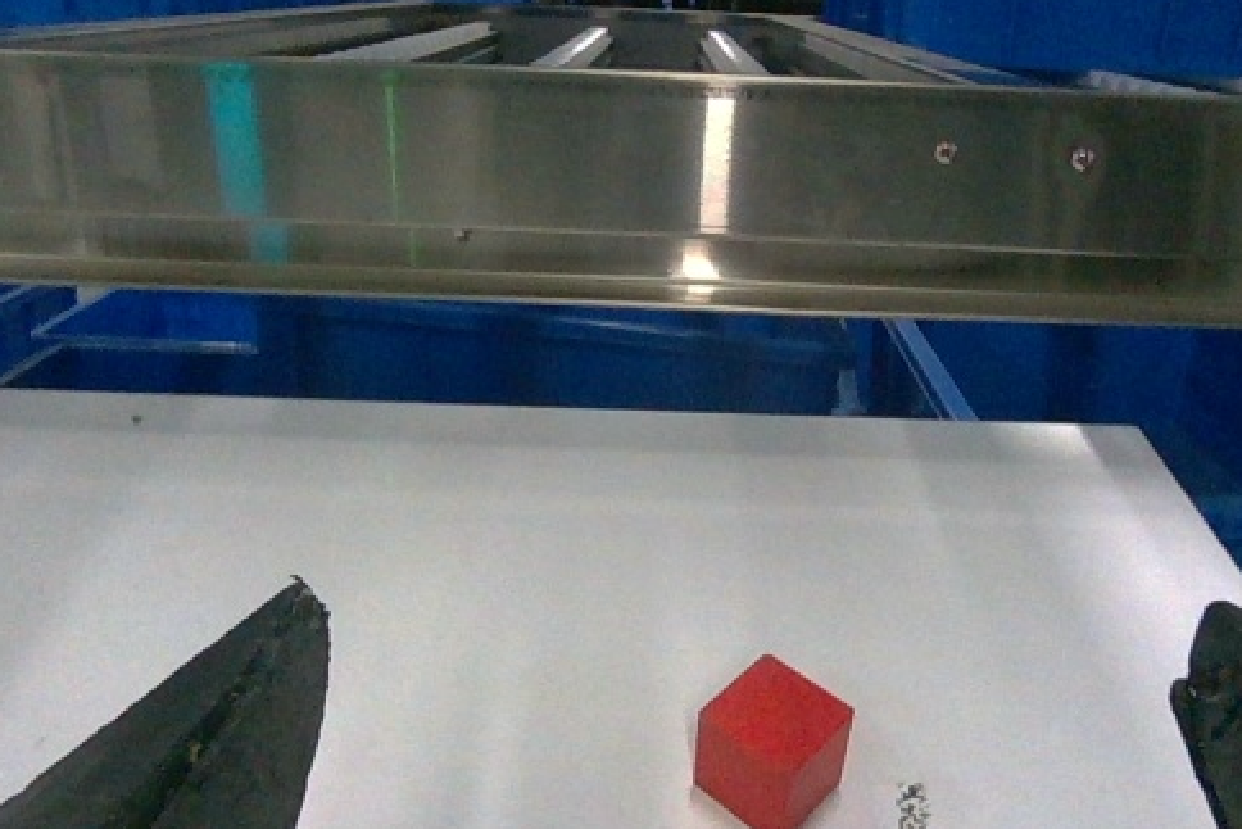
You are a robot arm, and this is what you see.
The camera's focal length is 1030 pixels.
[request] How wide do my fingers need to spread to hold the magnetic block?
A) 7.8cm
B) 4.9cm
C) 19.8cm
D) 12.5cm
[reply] B
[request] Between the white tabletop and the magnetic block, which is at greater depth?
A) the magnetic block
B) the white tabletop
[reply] B
